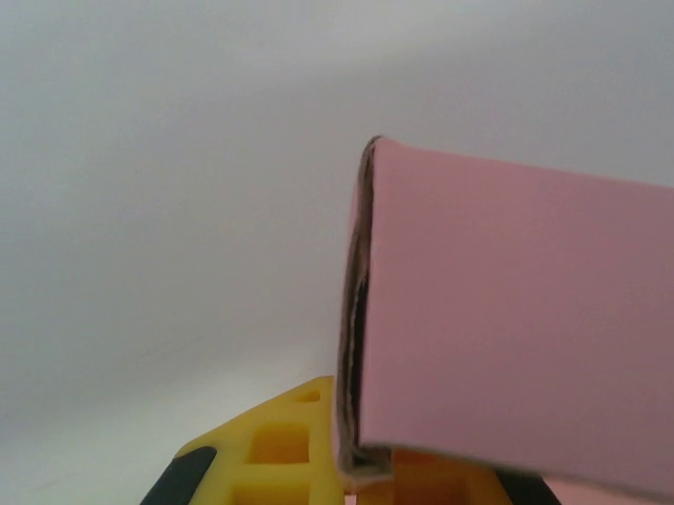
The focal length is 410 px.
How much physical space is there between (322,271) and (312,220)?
21 mm

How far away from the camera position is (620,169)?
16.9 cm

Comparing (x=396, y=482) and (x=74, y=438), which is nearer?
(x=396, y=482)

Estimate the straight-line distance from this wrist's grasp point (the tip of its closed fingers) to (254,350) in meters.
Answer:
0.075

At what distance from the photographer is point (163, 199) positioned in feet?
0.550

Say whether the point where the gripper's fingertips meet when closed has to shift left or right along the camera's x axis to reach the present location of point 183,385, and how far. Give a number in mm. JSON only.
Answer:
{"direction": "left", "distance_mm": 60}

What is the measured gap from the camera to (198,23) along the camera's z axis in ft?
0.579

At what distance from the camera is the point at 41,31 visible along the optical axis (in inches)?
6.93

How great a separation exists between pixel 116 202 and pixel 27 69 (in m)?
0.071

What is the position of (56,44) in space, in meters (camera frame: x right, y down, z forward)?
(-0.119, -0.089, 0.175)

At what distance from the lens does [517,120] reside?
6.76 inches

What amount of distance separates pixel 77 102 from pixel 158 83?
35mm

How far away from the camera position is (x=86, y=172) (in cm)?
16.9

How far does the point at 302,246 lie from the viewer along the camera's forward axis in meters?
0.165

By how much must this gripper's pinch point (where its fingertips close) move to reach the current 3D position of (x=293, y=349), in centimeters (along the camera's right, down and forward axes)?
(-1.8, 0.3, 6.8)

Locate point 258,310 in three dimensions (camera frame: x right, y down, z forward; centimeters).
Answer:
(-3.0, 2.3, 16.2)

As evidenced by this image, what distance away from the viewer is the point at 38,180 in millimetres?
168

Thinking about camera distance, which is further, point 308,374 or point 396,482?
point 308,374

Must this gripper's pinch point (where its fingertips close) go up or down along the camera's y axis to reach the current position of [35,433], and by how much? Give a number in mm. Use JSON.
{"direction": "down", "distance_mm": 35}

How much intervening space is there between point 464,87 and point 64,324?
0.189 m

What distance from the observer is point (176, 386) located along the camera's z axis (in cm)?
15.9

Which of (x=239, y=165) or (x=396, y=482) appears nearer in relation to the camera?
(x=396, y=482)

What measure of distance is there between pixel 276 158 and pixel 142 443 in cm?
12.3

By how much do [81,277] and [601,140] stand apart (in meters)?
0.220

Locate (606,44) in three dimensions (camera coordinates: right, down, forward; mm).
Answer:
(117, -89, 176)
